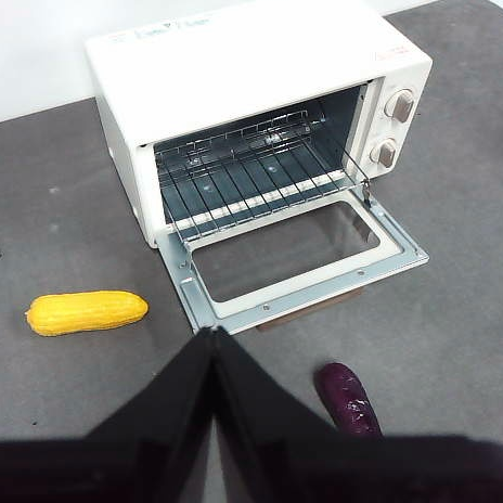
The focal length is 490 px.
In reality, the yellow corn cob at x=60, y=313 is 4.3 cm wide.
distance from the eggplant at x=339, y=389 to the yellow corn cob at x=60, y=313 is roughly 31.5 cm
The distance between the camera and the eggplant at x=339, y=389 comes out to 50.0 cm.
